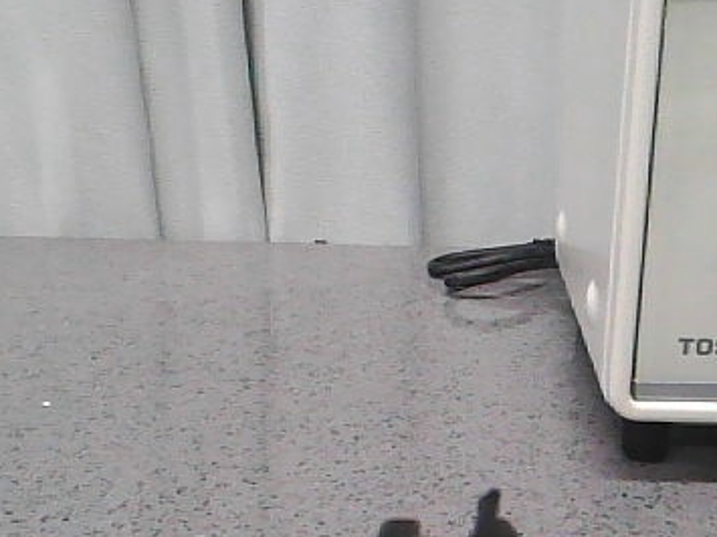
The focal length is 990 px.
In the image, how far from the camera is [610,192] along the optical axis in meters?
0.337

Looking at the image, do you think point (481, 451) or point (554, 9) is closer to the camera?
point (481, 451)

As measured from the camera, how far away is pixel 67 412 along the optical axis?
1.379ft

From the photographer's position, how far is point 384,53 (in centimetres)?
64.1

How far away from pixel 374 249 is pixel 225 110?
0.131m

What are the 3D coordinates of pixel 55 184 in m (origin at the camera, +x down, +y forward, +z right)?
(-0.055, 0.688, -0.200)

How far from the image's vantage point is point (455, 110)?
66.1cm

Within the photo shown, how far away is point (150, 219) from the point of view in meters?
0.687

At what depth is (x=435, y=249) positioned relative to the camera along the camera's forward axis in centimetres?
66.3

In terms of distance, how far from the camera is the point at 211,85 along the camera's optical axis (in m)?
0.652

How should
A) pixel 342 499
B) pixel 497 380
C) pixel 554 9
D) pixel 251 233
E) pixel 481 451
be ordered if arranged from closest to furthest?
pixel 342 499, pixel 481 451, pixel 497 380, pixel 554 9, pixel 251 233

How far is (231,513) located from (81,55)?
41.0 cm

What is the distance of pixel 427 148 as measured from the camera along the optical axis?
670mm

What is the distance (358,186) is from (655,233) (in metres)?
0.361

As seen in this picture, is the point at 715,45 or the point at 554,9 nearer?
the point at 715,45

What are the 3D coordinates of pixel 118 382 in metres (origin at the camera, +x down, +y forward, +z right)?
(0.051, 0.450, -0.105)

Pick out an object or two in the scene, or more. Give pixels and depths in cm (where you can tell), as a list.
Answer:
- black cord [487,265]
- pale curtain [106,47]: 65.7 cm

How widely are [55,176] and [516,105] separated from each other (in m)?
0.308
